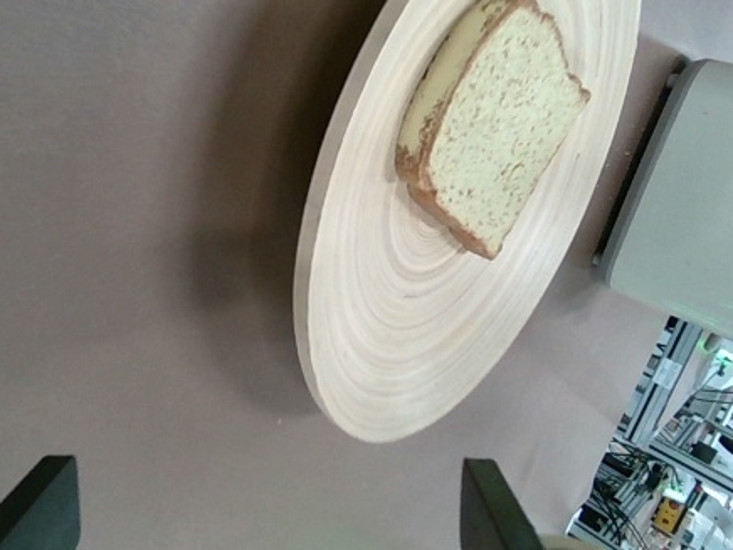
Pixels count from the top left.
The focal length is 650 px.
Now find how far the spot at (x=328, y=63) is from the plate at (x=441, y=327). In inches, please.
7.5
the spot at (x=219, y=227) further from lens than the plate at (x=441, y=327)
no
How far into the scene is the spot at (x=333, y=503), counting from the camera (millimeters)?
448
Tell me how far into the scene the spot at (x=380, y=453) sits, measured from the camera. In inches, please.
18.7
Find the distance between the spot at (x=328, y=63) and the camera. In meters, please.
0.266
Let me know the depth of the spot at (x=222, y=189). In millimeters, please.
248
